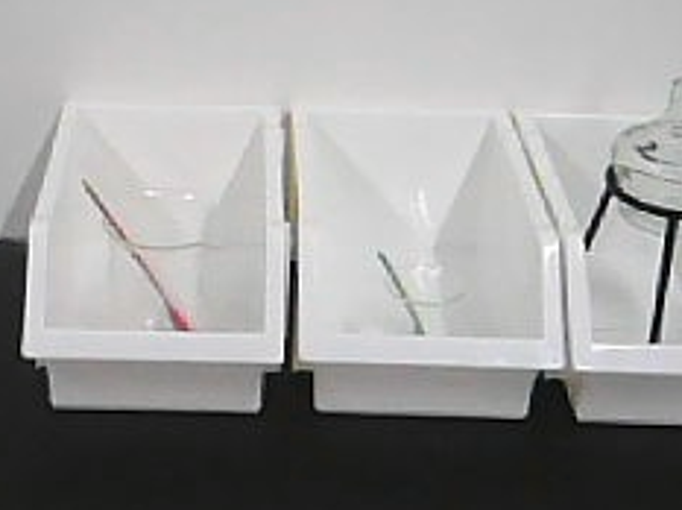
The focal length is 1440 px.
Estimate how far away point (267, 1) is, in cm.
99.6
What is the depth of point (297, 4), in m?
0.995
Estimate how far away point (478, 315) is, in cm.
97.0
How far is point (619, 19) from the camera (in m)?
0.994
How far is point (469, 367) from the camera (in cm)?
84.2
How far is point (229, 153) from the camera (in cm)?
102.6
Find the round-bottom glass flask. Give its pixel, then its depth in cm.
(674, 168), 90.2 cm
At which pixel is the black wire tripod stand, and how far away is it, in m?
(610, 191), 1.015 m
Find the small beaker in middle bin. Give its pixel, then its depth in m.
(414, 291), 0.987 m
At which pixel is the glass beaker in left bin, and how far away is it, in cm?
(159, 233), 104.6 cm
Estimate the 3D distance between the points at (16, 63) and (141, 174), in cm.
12.0
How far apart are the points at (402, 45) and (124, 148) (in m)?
0.210
